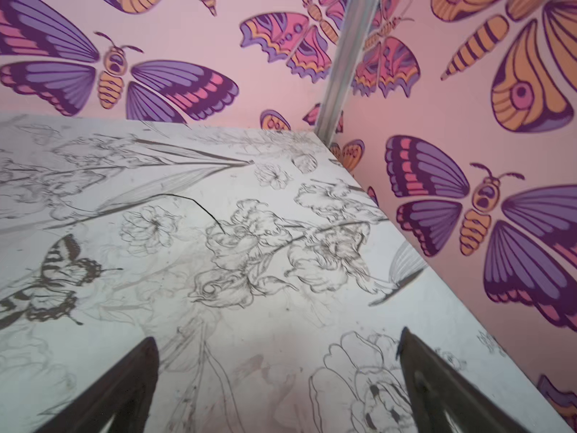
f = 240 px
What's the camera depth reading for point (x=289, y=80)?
About 48.0 cm
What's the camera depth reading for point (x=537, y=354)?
About 25.5 cm
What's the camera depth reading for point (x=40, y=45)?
About 32.5 cm
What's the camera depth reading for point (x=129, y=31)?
About 35.1 cm
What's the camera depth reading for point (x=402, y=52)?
About 37.8 cm
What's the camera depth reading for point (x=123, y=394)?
About 7.4 cm
